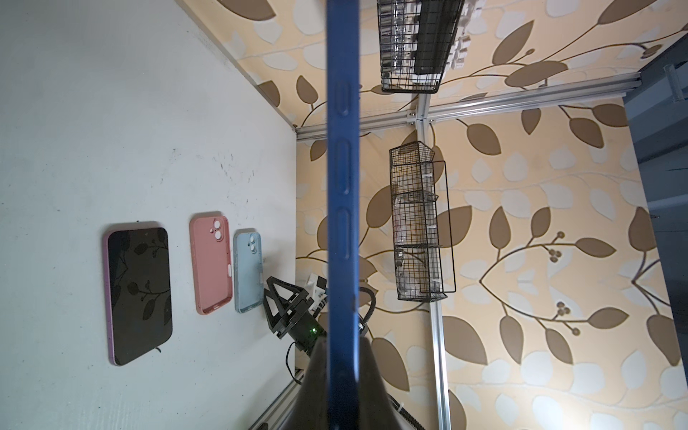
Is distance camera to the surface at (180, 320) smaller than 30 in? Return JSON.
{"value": true}

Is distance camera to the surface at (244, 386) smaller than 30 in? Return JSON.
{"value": true}

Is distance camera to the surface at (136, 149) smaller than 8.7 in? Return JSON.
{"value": false}

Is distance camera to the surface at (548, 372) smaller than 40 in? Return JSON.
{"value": true}

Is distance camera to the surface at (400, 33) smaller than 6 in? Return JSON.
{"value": false}

